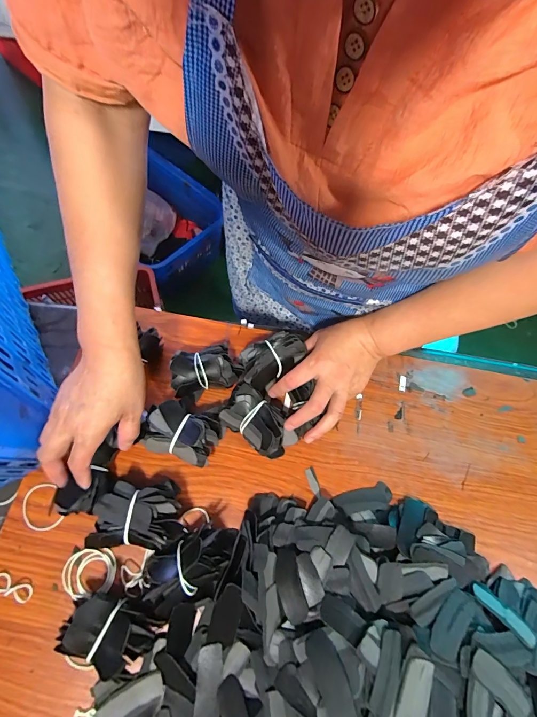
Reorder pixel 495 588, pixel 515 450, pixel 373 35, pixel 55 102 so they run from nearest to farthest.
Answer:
pixel 373 35, pixel 55 102, pixel 495 588, pixel 515 450

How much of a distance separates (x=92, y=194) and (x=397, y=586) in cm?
50.4

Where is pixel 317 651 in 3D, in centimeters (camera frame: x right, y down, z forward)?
(4.7, 28.0, 31.6)

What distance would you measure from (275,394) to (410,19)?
1.191 feet

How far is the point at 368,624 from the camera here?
1.099 feet

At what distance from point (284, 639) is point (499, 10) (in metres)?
0.469

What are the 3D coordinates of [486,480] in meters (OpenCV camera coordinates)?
(0.295, 0.165, 0.449)

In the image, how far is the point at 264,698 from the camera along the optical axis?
0.315 meters

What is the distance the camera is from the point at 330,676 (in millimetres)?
307

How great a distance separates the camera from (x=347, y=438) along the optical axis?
457 millimetres

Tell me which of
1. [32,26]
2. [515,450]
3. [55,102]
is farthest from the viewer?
[515,450]

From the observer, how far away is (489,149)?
0.529 ft

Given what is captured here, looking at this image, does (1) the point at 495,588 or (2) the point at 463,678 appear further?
(1) the point at 495,588

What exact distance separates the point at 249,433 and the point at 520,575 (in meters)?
0.373

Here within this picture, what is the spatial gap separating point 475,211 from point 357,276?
0.158 metres

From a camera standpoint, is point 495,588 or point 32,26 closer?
point 32,26

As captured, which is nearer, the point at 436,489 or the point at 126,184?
the point at 126,184

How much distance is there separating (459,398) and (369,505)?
21.1cm

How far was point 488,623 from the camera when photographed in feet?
1.177

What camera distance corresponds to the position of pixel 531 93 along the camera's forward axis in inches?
5.81

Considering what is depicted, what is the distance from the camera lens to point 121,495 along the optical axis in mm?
378

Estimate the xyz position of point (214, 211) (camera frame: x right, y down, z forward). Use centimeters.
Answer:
(-22.1, -60.6, 136.5)

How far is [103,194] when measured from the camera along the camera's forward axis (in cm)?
29.9
